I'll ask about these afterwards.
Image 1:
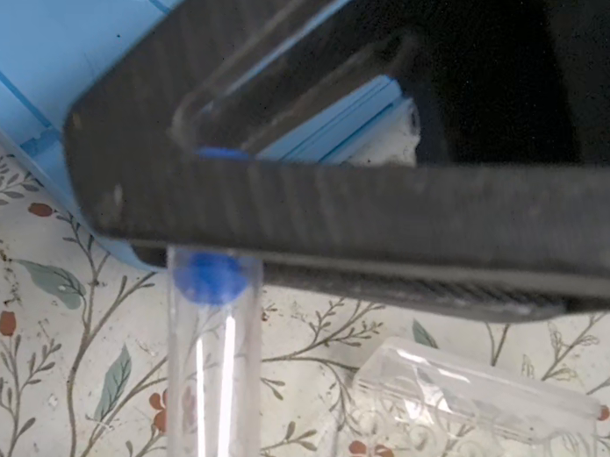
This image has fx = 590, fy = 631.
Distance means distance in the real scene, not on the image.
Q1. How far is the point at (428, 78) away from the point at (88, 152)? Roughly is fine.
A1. 7 centimetres

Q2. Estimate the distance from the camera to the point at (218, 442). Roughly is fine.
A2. 8 centimetres

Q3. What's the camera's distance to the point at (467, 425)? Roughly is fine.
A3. 23 centimetres

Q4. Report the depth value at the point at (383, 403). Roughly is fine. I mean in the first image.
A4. 23 centimetres

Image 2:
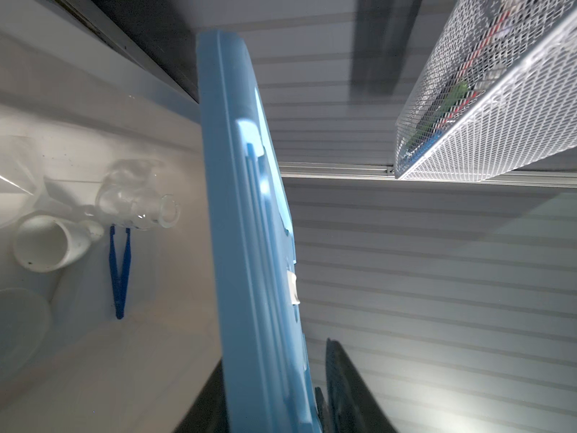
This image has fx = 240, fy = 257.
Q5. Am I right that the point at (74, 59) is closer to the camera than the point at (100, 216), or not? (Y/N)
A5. Y

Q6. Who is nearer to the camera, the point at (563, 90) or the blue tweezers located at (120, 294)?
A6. The point at (563, 90)

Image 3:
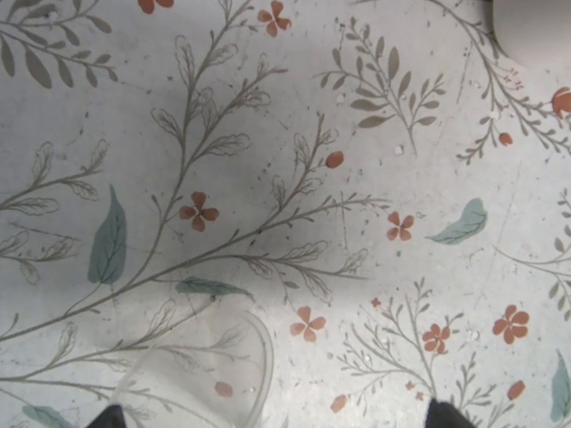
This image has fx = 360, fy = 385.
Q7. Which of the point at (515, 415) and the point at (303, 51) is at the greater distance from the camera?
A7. The point at (515, 415)

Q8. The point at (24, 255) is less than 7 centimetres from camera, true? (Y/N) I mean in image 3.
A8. N

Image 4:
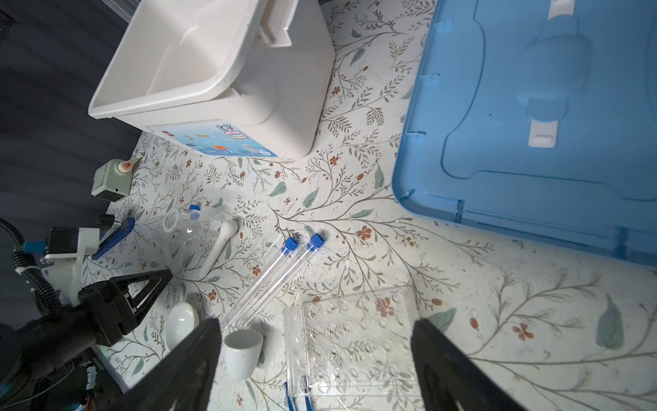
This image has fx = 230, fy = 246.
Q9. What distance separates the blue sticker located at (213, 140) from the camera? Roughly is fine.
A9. 34 centimetres

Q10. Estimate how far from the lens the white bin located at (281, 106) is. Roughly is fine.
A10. 26 centimetres

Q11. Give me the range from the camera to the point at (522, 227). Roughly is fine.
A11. 20 centimetres

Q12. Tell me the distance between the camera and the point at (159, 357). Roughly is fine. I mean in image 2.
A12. 25 centimetres

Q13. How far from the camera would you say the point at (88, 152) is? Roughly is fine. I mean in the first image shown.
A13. 7 centimetres

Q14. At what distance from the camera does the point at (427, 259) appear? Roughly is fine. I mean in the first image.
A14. 7 centimetres

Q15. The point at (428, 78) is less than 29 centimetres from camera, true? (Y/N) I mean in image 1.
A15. Y

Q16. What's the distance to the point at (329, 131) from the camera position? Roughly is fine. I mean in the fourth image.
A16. 34 centimetres

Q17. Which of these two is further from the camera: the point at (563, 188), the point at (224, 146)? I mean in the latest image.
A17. The point at (224, 146)

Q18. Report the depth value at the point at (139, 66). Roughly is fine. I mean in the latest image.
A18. 39 centimetres

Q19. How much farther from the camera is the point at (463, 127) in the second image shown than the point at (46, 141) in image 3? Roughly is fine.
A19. 6 centimetres

